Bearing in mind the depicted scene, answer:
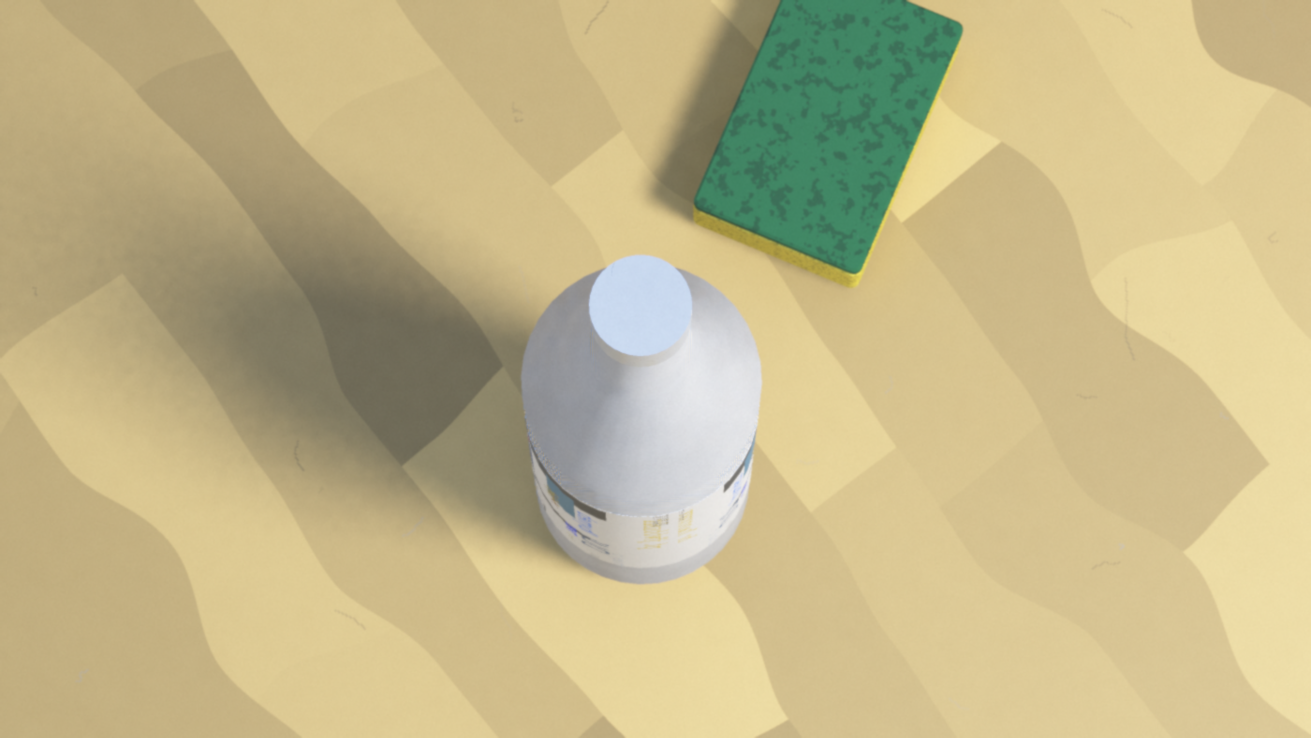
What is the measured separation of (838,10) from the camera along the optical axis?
5.358 feet

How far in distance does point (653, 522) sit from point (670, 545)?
0.056 metres

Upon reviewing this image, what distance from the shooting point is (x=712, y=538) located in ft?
5.166

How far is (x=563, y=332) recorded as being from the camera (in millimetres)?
1423

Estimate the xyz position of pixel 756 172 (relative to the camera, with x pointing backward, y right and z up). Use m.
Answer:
(-1.622, 0.036, 0.069)

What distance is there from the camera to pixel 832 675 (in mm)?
1618

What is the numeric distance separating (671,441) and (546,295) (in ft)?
0.773

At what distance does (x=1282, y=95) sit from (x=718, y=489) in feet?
1.002

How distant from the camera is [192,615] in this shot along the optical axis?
1622mm

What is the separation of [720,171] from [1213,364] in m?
0.190

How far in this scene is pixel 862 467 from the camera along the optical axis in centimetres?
163.2

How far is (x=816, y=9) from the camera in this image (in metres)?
1.633

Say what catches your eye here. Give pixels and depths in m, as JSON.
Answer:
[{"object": "sponge", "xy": [827, 130], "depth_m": 1.625}]

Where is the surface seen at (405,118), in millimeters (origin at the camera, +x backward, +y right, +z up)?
(-1657, -90, 90)

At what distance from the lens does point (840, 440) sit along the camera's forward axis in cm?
163.4
